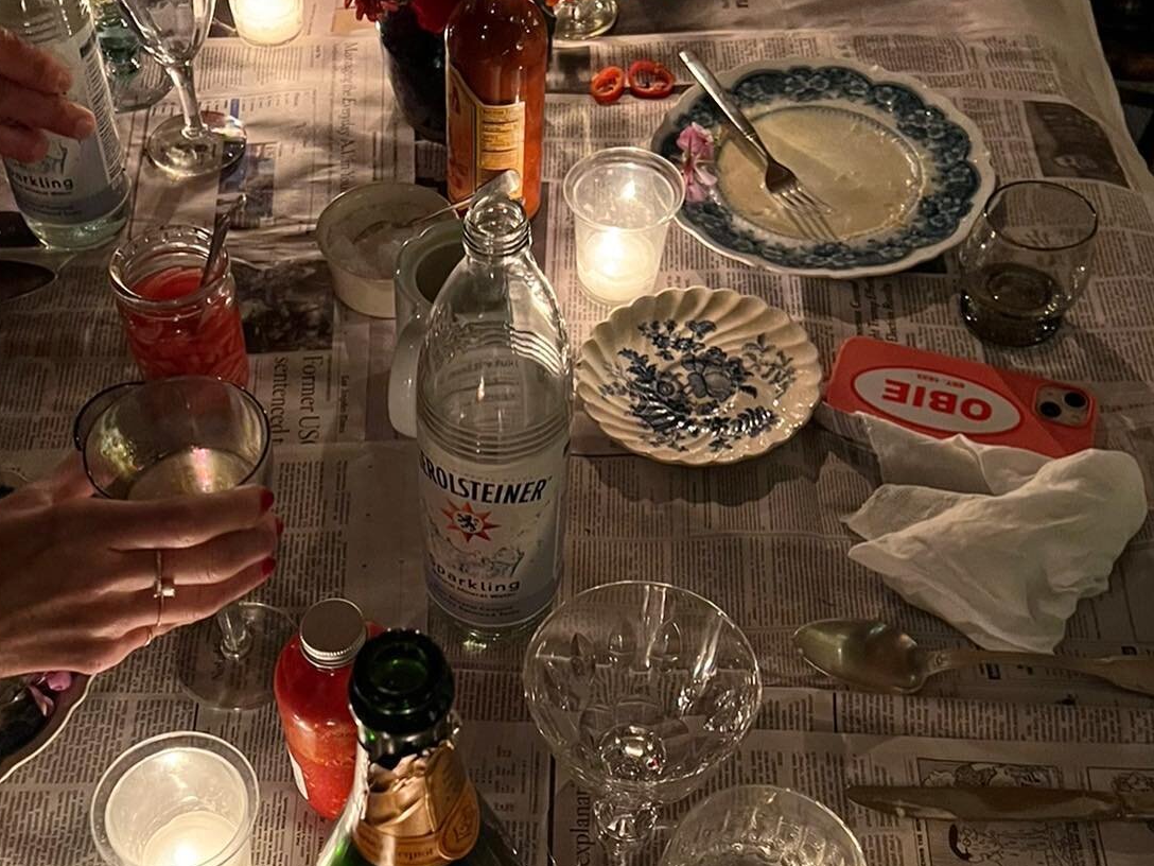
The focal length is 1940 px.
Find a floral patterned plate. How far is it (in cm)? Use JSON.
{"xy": [843, 158], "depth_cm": 127.3}
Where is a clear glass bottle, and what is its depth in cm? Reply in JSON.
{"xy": [492, 426], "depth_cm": 94.5}
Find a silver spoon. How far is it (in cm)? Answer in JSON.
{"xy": [922, 664], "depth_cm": 100.9}
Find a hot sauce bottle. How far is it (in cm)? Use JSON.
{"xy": [495, 46], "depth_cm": 109.4}
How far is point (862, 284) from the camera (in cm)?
120.0
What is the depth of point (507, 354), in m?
0.967
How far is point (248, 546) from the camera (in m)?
0.929
